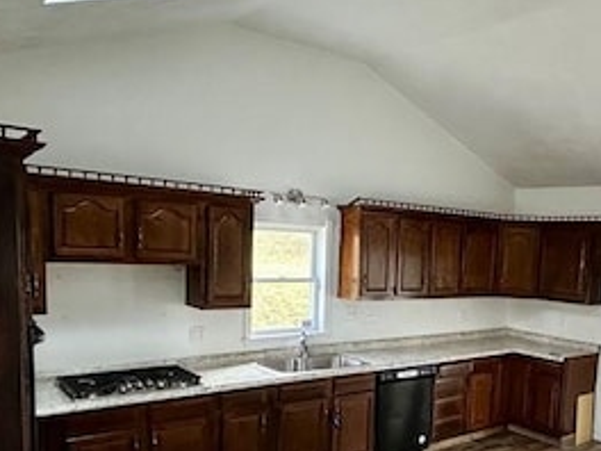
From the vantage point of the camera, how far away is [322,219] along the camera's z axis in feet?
17.1

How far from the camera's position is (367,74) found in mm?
5443

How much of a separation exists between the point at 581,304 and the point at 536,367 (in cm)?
78

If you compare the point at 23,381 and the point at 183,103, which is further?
the point at 183,103

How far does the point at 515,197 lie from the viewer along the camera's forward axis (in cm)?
641

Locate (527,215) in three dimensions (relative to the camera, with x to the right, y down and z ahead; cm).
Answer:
(247, -11, 627)

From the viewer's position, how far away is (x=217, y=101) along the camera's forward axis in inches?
187

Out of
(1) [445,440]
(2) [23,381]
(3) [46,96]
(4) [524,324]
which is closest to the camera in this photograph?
(2) [23,381]

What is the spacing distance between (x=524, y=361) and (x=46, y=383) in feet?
13.2

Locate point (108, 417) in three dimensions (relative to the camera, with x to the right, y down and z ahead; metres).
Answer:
(-1.09, 1.16, 3.72)

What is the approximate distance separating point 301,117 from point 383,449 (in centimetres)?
279

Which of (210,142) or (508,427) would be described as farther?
(508,427)

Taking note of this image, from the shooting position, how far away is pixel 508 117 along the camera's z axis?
5.08 meters

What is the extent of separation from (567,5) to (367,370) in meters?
2.88

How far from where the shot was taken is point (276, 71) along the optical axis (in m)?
5.00

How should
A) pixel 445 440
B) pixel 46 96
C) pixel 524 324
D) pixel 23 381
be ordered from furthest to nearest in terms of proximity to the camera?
pixel 524 324 > pixel 445 440 > pixel 46 96 > pixel 23 381

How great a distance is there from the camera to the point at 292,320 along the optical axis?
16.7 ft

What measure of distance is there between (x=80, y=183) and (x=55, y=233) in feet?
1.06

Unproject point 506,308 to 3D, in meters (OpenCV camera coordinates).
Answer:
(2.33, 0.93, 6.41)

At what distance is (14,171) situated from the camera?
2.58 m

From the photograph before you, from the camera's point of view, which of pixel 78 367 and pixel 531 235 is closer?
pixel 78 367

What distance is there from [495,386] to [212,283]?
2.96 metres

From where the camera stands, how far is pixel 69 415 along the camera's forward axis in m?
3.61
